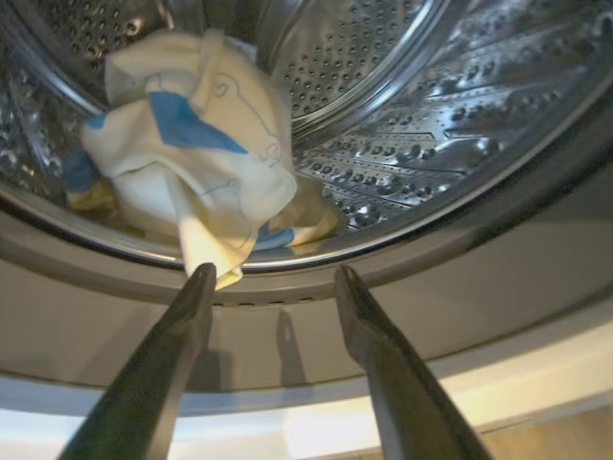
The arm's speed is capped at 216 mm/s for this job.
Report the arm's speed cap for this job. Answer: The arm's speed is capped at 216 mm/s.
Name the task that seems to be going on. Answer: Loading or unloading a washing machine
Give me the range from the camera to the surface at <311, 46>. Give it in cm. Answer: Estimated at 34.6 centimetres.
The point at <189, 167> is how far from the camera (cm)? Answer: Somewhere near 17.8 centimetres.
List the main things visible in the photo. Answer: A perforated metal drum, a crumpled cream and blue cloth, a curved rim around the opening, and two dark gripper fingers are in view.
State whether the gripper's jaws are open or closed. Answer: Open
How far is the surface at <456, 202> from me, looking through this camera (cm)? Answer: Its depth is about 19.3 centimetres.
